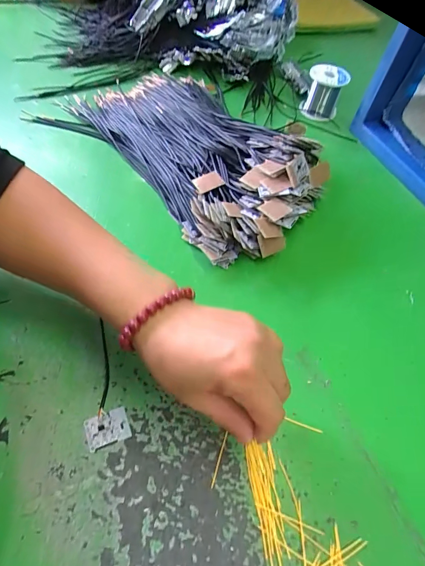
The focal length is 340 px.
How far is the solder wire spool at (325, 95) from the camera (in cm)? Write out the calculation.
Edges: (333, 64), (316, 120)
Real size ≈ 9.3 cm
Size in pixels = √((333 - 316)² + (120 - 64)²) = 59 px
Distance = focal length × real size / size in pixels = 340 × 9.3 / 59 = 53.6 cm
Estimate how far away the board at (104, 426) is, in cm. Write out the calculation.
Edges: (85, 437), (128, 420)
Real size ≈ 3.6 cm
Size in pixels = √((128 - 85)² + (437 - 420)²) = 46 px
Distance = focal length × real size / size in pixels = 340 × 3.6 / 46 = 26.6 cm
